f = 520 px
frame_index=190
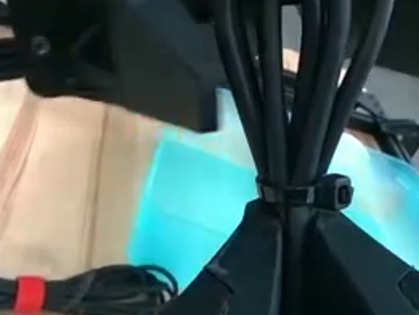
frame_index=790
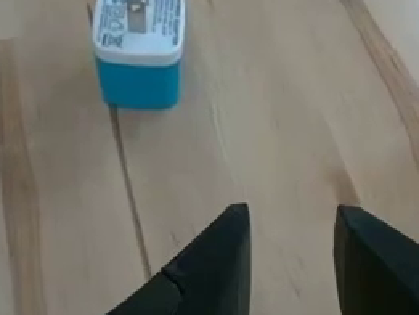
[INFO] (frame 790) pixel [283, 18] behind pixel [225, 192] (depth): 0.04m.
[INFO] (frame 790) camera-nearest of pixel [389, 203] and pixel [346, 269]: Pixel [346, 269].
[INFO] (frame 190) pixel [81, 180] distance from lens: 0.42m.
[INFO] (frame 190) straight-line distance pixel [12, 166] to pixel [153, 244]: 0.12m.
